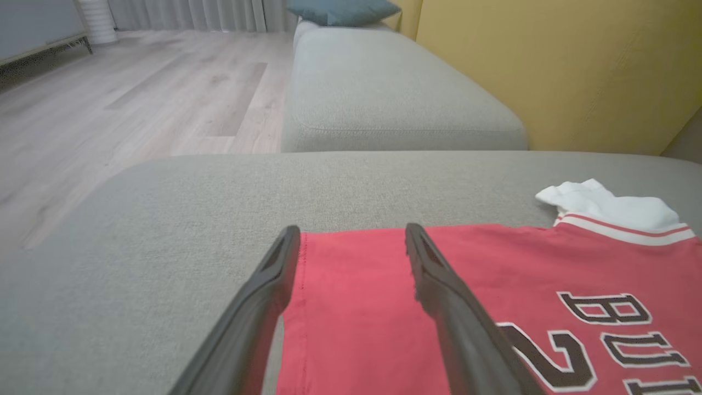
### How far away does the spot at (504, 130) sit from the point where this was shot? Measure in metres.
0.590

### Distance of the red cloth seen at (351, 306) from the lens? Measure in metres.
0.192

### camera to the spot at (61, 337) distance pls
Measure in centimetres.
18.1

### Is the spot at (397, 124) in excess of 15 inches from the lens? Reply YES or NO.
YES.

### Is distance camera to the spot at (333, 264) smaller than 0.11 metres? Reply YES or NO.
NO.

